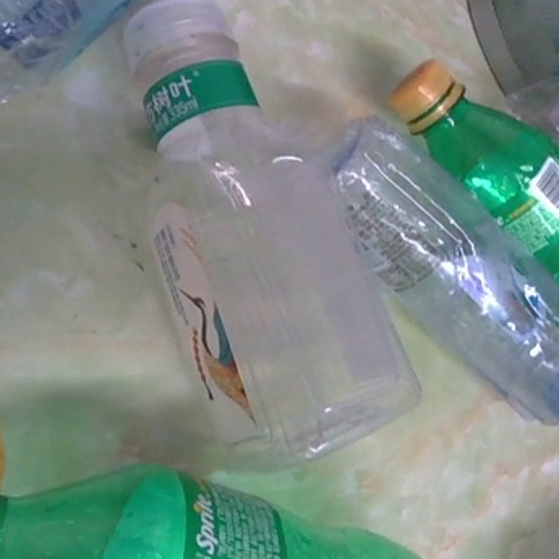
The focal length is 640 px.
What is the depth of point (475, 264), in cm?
25.1
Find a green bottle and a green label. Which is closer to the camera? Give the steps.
Green bottle: pixel (514, 169), depth ≈ 28.0 cm
Green label: pixel (201, 88), depth ≈ 21.7 cm
Compare the depths: 21.7 < 28.0
Closer to the camera: green label
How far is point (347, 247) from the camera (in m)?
0.21
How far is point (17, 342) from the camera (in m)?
0.20
